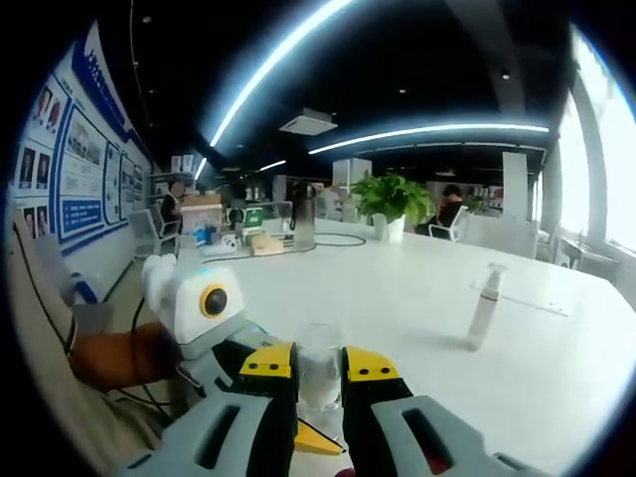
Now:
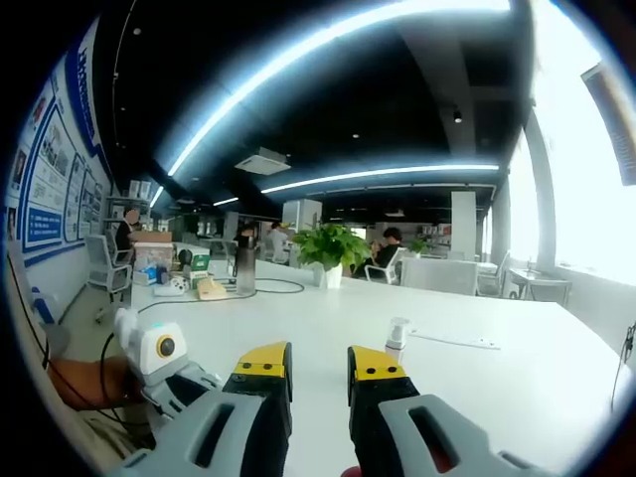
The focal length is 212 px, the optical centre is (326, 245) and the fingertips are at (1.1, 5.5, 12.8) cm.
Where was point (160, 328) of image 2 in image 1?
[205, 275]
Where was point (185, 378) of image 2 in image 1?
[239, 344]
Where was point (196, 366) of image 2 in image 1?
[255, 327]
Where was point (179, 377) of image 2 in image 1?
[231, 343]
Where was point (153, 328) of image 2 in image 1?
[195, 276]
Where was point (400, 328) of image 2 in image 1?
[498, 275]
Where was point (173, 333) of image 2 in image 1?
[225, 281]
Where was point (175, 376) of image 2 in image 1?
[225, 342]
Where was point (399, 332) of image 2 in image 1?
[497, 279]
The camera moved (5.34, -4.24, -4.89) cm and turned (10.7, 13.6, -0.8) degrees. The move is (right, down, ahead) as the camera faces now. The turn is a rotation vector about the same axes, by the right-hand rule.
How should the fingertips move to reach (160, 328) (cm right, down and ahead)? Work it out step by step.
Same point in image 1: (205, 275)
Lens distortion: too large to triangulate
Depth by eye: about 15.4 cm
Right of the camera: about -17.1 cm
Down from the camera: about 8.5 cm
From the fingertips = (right, down, depth) - fingertips = (-17.1, 8.5, 15.4) - (1.1, 5.5, 12.8) = (-18.2, 3.0, 2.6) cm
Between the fingers? no
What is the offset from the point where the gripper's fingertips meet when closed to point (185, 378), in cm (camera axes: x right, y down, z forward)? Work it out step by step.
Same point in image 1: (239, 344)
Lens distortion: too large to triangulate
Depth by eye: about 16.6 cm
Right of the camera: about -16.3 cm
Down from the camera: about 15.3 cm
From the fingertips = (right, down, depth) - fingertips = (-16.3, 15.3, 16.6) - (1.1, 5.5, 12.8) = (-17.4, 9.8, 3.8) cm
Between the fingers? no
